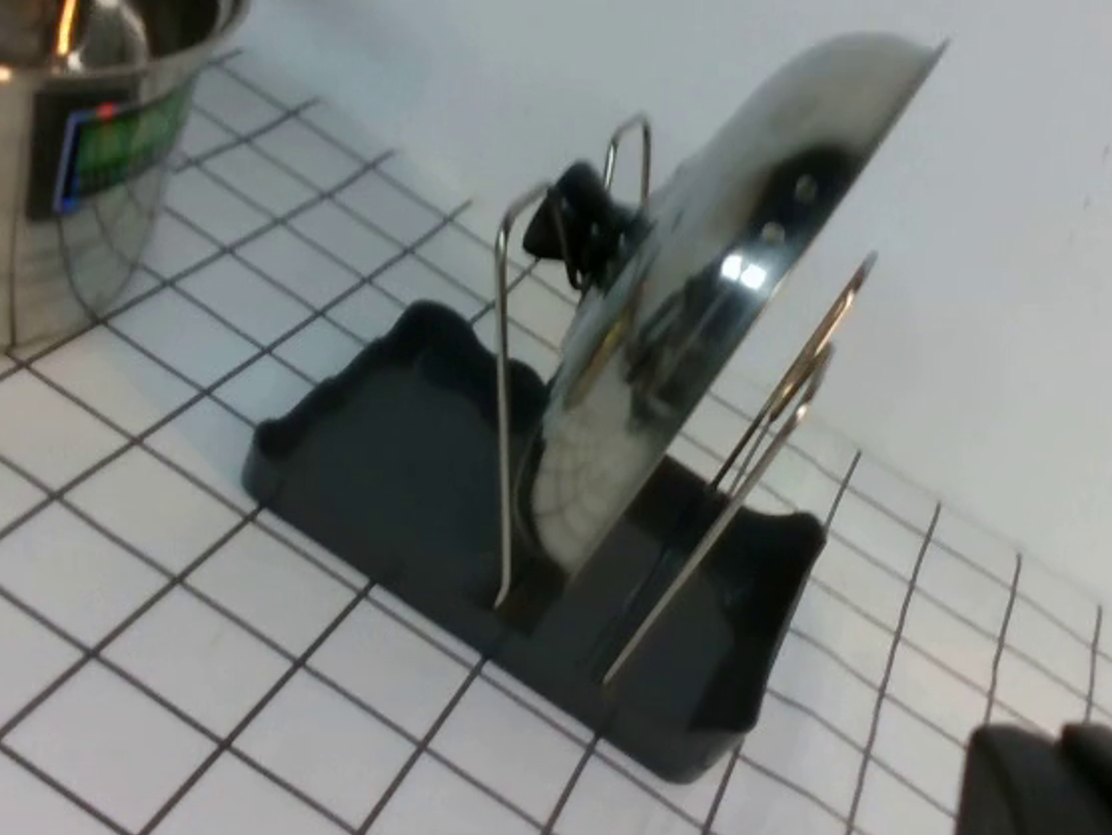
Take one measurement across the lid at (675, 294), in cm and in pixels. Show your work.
Physical size ≈ 18.0 cm
Edge pixels: (522, 514), (857, 35)
Size in the image = √((857 - 522)² + (514 - 35)²) = 585 px
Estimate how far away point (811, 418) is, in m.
0.658
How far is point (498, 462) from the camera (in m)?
0.518
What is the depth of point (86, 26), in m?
0.500
